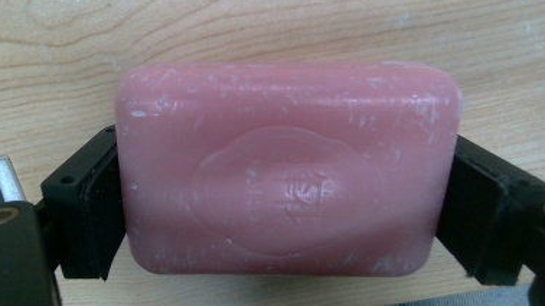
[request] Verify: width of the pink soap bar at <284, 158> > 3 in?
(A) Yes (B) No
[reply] (B) No
